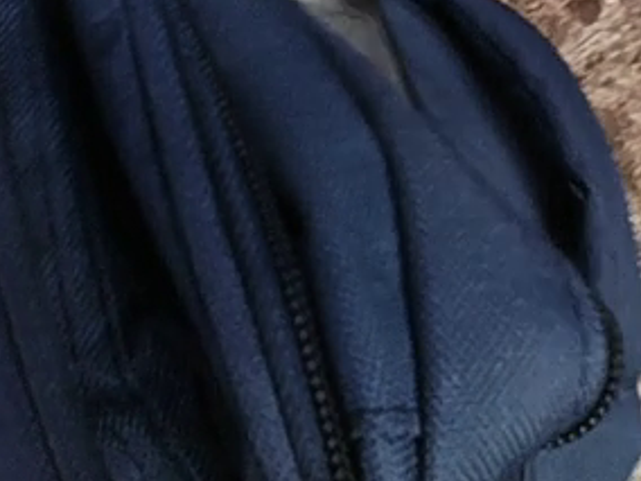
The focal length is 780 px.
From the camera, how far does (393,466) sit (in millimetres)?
70

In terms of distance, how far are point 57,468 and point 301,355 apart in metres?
0.036

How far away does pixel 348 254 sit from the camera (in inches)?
2.92

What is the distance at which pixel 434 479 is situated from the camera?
0.072 metres

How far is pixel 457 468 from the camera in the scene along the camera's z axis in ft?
0.239

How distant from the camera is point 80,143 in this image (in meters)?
0.090

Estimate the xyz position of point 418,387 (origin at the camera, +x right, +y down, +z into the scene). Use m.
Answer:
(0.009, 0.014, 0.073)

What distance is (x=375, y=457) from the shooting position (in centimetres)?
7.0

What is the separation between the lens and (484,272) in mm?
75

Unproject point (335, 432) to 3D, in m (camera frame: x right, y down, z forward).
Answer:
(0.001, 0.018, 0.071)

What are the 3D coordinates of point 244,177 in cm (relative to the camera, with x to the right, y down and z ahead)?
(-0.8, -0.6, 7.8)

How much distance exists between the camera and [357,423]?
7.1cm

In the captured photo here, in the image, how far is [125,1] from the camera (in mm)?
84
